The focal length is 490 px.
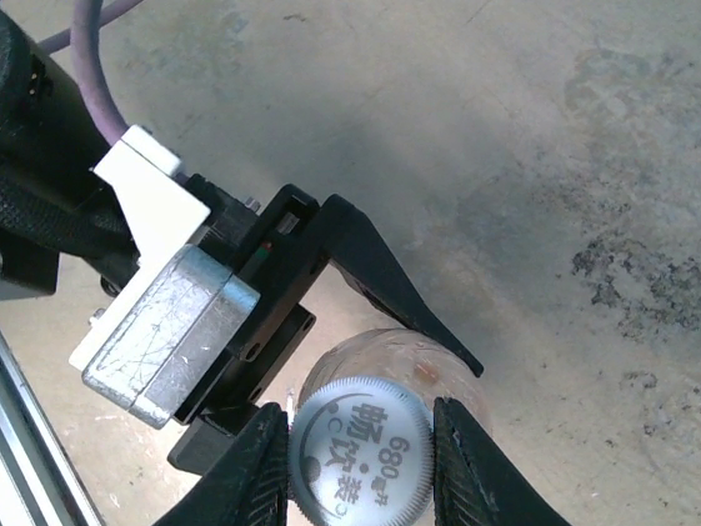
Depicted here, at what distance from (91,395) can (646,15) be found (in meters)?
0.541

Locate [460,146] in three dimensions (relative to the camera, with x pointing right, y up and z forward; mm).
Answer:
(88, 93, 390)

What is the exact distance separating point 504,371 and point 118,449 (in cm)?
28.9

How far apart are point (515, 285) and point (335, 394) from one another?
28.6cm

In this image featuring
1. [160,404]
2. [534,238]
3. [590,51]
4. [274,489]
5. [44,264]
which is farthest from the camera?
[590,51]

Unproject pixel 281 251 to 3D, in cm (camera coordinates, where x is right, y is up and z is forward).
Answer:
(-2.4, 0.4, 17.5)

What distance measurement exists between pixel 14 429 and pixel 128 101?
0.968ft

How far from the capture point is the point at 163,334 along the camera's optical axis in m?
0.118

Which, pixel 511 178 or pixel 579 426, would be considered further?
pixel 511 178

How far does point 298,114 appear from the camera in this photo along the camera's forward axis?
42.1 centimetres

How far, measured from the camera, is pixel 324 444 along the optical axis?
9.4cm

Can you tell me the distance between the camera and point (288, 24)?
0.449 metres

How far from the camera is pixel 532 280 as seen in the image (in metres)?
0.353

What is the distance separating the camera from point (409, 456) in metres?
0.092

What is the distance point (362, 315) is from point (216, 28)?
31.0cm

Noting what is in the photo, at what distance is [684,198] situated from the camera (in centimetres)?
35.2

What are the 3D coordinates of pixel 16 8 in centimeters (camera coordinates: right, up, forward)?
(-35.0, 26.7, 51.0)

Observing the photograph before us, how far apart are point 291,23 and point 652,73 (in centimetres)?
31.0

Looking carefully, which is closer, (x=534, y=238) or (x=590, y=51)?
(x=534, y=238)

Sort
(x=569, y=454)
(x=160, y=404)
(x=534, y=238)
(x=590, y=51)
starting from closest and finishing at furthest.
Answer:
(x=160, y=404) < (x=569, y=454) < (x=534, y=238) < (x=590, y=51)

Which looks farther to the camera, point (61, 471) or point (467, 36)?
point (467, 36)

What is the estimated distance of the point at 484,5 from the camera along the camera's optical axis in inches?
16.63

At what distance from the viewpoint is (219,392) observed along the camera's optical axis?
18.5 cm
